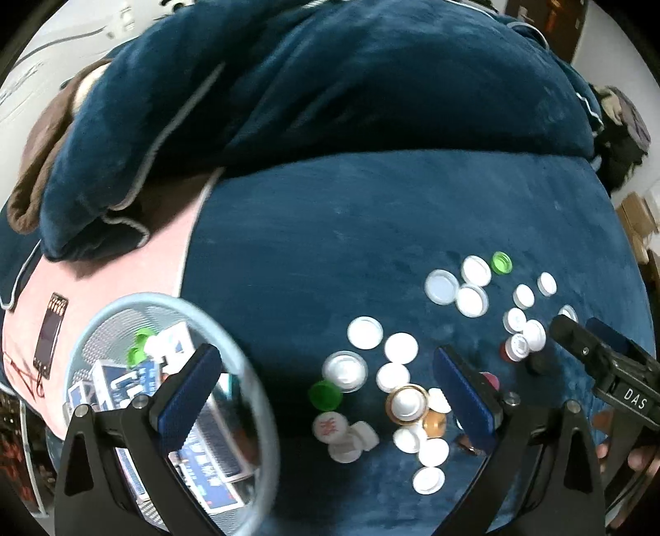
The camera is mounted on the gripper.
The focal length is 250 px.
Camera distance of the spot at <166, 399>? The spot at <166, 399> sits 65 mm from the camera.
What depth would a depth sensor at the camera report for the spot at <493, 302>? In camera coordinates, the spot at <493, 302> has a depth of 276 mm.
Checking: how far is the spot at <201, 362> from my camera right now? From the lens, the spot at <201, 362> is about 90 mm away.
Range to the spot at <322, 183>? The depth at the spot at <322, 183> is 377 mm.
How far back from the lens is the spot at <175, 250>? The distance between the lens and the spot at <175, 250> is 319 mm.
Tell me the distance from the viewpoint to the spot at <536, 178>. The depth of the spot at <536, 178> is 400 mm.
